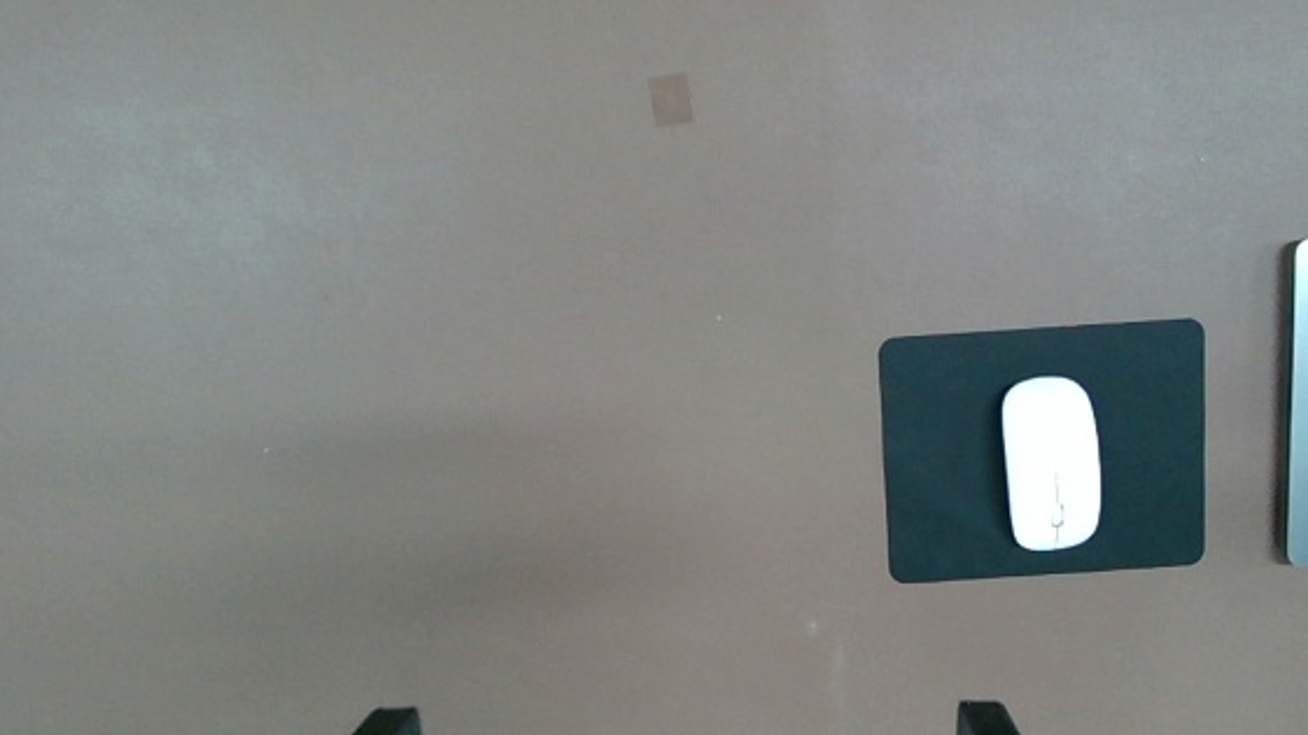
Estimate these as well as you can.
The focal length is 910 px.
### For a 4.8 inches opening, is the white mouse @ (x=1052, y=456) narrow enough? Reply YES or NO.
YES

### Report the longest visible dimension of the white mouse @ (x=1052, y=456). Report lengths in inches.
It's 4.4 inches long.

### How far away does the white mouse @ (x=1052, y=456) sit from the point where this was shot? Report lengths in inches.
It's roughly 22.2 inches from the lens.

